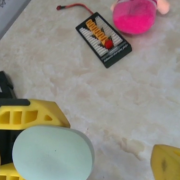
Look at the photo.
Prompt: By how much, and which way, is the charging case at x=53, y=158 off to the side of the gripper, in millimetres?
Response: Estimate: 15 millimetres left.

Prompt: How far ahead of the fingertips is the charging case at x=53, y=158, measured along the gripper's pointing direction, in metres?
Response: Approx. 0.024 metres.

